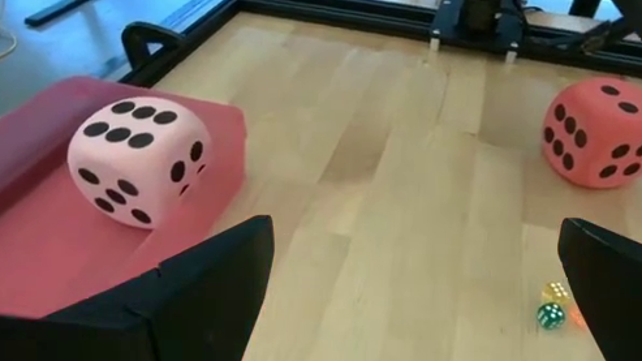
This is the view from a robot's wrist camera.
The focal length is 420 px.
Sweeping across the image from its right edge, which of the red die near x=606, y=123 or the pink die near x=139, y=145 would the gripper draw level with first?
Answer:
The red die
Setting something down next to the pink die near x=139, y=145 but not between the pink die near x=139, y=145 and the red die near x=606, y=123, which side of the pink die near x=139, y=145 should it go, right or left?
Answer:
Left
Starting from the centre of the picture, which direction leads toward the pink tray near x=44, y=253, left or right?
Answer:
Left
